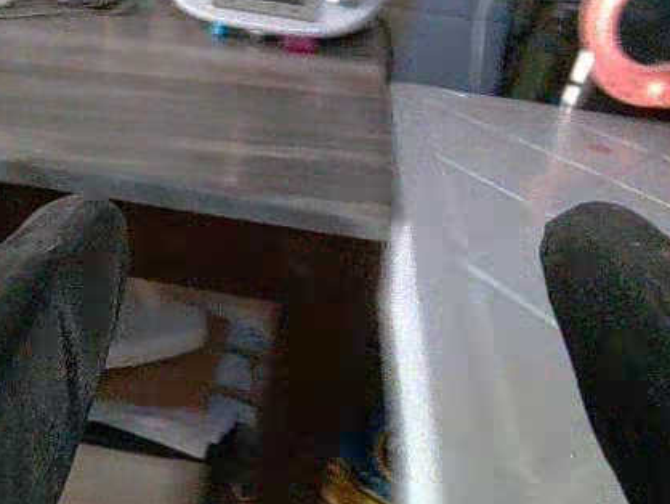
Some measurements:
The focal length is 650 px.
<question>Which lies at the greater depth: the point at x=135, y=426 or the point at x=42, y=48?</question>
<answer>The point at x=135, y=426</answer>
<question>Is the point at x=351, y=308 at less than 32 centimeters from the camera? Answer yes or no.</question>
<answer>No</answer>
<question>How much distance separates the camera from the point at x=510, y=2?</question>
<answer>89.5 centimeters</answer>
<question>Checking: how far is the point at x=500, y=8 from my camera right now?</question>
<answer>90.6 centimeters</answer>
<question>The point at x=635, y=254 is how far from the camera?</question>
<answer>8.4 centimeters</answer>
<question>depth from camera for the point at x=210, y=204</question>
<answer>38.0 centimeters</answer>
